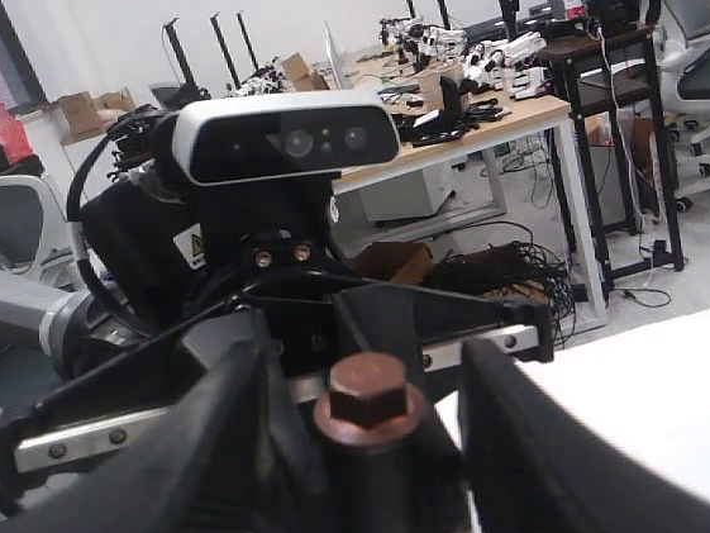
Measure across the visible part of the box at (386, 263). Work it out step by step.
Physical size ≈ 31.1 cm
Edges: (355, 263), (432, 263)
Size in pixels = 432 - 355 = 77 px
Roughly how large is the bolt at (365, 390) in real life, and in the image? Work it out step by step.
Physical size ≈ 1.4 cm
Edges: (329, 390), (405, 390)
Size in pixels = 405 - 329 = 76 px
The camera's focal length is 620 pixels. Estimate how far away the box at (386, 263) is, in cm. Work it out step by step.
Distance from the camera = focal length × physical size / size in pixels = 620 × 31.1 / 77 = 250.4 cm
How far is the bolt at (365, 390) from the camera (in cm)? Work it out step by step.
Distance from the camera = focal length × physical size / size in pixels = 620 × 1.4 / 76 = 11.4 cm
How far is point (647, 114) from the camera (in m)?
2.402
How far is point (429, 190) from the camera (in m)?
3.241
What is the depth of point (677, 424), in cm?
60.0
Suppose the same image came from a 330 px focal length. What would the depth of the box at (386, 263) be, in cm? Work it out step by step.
Distance from the camera = focal length × physical size / size in pixels = 330 × 31.1 / 77 = 133.3 cm
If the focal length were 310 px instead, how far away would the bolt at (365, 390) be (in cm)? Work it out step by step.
Distance from the camera = focal length × physical size / size in pixels = 310 × 1.4 / 76 = 5.7 cm
